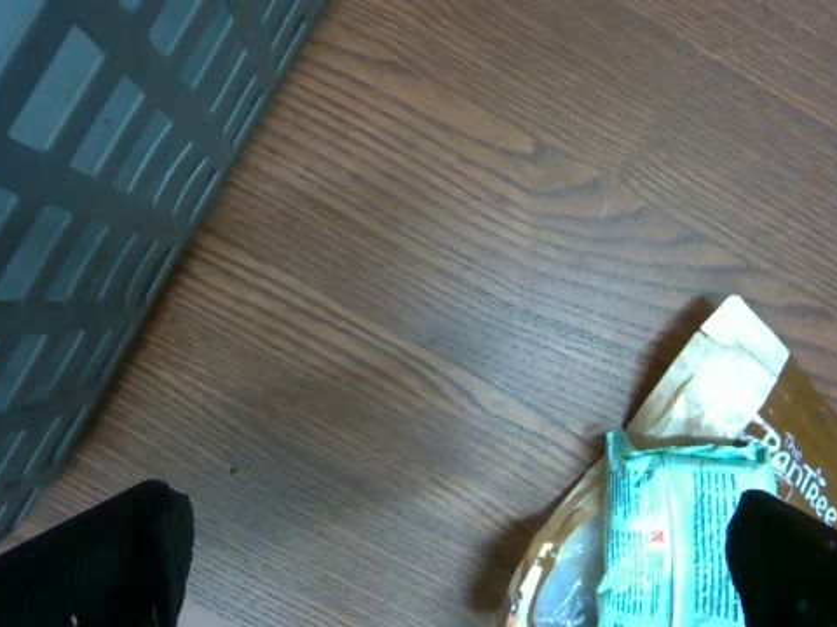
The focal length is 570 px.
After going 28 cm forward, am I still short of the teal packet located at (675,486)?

nope

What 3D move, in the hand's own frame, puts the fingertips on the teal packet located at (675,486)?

right 9.8 cm, down 10.7 cm, forward 12.1 cm

